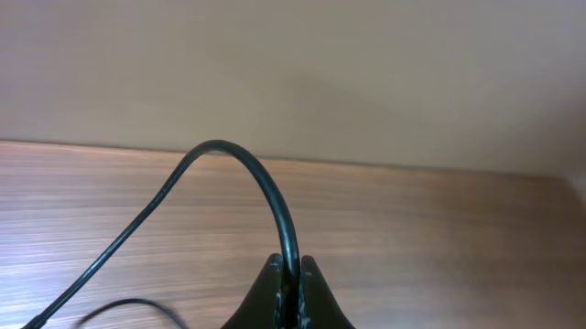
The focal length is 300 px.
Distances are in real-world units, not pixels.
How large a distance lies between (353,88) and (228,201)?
0.264 meters

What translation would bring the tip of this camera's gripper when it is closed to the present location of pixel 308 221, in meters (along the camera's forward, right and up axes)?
(0.410, 0.026, -0.063)

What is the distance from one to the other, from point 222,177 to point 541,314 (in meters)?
0.626

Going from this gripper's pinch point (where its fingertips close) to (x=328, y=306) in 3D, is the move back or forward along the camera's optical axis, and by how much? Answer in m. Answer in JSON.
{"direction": "back", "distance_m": 0.033}

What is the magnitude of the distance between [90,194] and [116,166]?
2.17 inches

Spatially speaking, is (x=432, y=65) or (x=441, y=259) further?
(x=441, y=259)

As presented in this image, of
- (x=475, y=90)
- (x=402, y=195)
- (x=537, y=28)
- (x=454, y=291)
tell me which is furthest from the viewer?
(x=402, y=195)

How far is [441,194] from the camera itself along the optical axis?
62.1cm

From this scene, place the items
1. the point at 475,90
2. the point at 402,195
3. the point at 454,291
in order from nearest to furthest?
1. the point at 475,90
2. the point at 454,291
3. the point at 402,195

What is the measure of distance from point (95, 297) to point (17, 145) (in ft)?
0.868

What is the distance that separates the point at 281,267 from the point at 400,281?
48.0 cm

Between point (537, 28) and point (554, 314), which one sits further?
point (554, 314)

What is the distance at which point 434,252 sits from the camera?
0.542m

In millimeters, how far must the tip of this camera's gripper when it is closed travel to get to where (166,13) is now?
312

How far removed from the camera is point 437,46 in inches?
14.72

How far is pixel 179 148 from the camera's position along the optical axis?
50.2 centimetres

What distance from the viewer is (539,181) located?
73.3cm

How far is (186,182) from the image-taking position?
1.584 ft

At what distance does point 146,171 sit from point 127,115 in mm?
96

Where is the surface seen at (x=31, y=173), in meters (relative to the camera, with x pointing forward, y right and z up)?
(0.426, -0.380, -0.012)

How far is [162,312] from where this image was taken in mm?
383

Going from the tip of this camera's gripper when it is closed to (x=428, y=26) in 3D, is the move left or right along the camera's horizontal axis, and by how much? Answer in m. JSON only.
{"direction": "right", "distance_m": 0.160}

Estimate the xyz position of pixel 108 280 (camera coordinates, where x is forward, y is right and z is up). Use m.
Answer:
(0.385, -0.243, -0.151)

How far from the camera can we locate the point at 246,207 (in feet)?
1.602

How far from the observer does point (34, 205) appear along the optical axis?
0.406 metres

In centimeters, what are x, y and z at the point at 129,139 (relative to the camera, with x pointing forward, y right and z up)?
(46.8, -26.0, 4.1)
